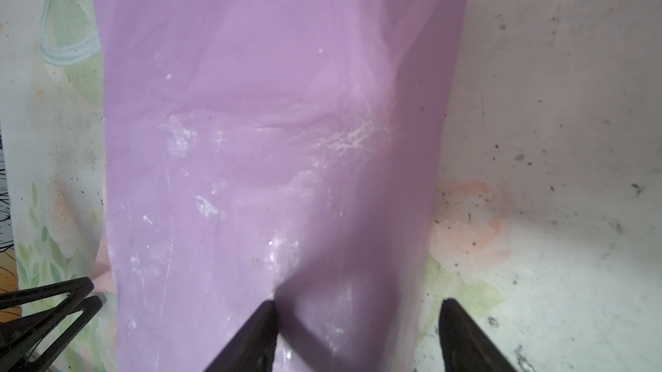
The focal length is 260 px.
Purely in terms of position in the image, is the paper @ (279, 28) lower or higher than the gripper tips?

higher

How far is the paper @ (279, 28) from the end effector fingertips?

0.096 m

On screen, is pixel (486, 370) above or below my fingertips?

below

